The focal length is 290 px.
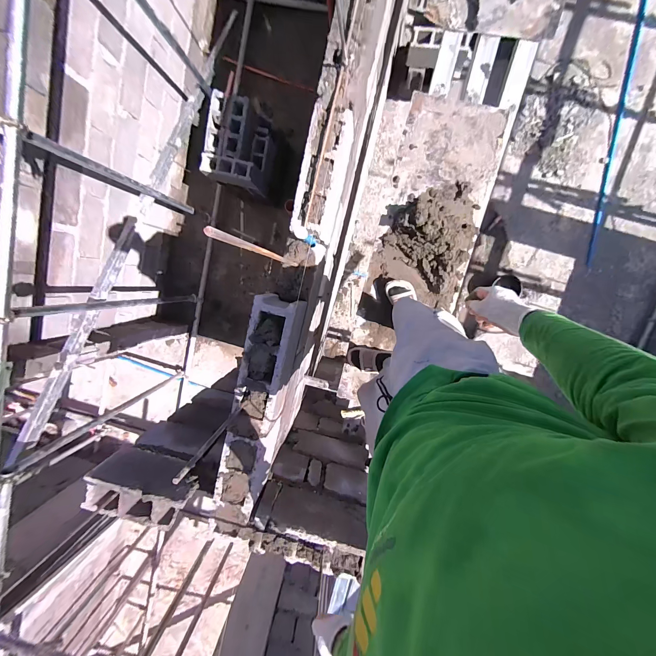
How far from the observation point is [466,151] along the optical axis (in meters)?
1.172

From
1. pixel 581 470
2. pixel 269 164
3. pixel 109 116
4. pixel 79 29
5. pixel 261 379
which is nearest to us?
pixel 581 470

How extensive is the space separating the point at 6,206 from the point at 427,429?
5.369 ft

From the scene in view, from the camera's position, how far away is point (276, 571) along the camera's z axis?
2064 mm

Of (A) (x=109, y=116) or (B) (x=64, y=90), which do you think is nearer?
(B) (x=64, y=90)

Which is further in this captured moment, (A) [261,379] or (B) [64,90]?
(B) [64,90]

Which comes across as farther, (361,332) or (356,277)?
(356,277)

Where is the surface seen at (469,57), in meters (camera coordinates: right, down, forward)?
(0.533, -1.017, 1.097)

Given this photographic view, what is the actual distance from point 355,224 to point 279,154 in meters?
0.831

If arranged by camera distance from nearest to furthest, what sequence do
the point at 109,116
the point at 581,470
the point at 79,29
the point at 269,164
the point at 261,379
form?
the point at 581,470 → the point at 261,379 → the point at 79,29 → the point at 109,116 → the point at 269,164

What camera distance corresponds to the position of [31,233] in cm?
149.2

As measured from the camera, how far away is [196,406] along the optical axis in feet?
4.808

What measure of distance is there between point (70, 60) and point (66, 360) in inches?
61.21

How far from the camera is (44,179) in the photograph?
4.964 feet

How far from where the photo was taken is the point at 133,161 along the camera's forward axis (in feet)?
6.521

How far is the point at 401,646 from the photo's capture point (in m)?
0.167

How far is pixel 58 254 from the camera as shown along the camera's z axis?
1633 mm

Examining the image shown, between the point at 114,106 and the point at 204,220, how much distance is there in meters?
0.922

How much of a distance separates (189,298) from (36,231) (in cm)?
106.3

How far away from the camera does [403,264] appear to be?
1280mm

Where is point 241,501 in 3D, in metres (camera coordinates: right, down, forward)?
(-0.264, 0.532, 0.896)

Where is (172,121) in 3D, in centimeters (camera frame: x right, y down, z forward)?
(-118.7, -157.8, 222.8)

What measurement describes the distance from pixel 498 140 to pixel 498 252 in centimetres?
159.1
